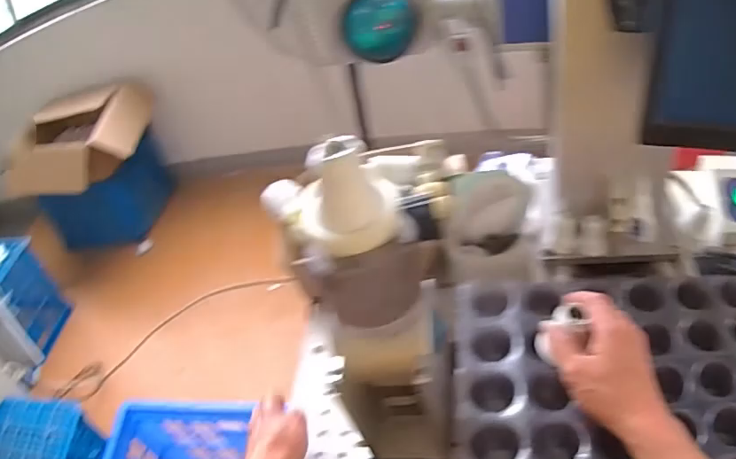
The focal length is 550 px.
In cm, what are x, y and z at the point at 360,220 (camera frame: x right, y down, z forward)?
(-0.5, -0.6, 35.2)

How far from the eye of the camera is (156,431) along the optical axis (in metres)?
1.164

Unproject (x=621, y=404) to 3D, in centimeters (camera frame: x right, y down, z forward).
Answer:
(18.9, 13.3, 36.6)

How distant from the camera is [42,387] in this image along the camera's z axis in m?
1.614

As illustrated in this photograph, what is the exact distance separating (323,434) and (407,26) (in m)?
0.430

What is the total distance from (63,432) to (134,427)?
11.27 inches

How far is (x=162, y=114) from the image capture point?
2161 millimetres

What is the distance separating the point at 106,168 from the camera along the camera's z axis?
213.2 cm

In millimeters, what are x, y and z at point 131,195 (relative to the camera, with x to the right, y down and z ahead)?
(-1062, -173, 2263)

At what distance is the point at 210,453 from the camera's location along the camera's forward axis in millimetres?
1210

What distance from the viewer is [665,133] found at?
1.367ft

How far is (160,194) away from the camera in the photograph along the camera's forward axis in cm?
224.9

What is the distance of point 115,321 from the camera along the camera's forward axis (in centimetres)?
210.1

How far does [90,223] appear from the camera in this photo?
2.301 metres
